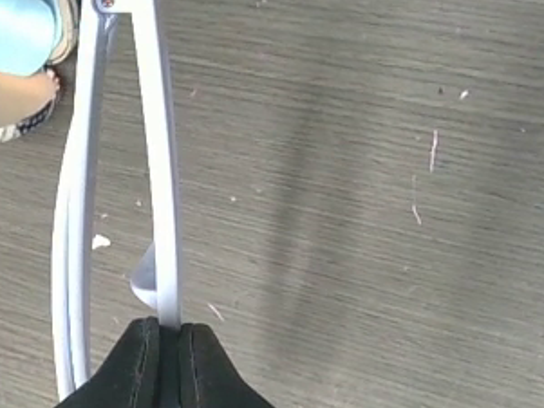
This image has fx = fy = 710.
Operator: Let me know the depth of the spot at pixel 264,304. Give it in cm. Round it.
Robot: 31
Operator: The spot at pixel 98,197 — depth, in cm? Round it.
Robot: 33
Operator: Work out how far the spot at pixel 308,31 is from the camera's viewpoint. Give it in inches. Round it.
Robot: 12
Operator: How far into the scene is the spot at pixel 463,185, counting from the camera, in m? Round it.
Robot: 0.30
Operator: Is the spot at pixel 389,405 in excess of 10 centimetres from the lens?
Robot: yep
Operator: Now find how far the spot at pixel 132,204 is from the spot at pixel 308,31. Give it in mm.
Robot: 108
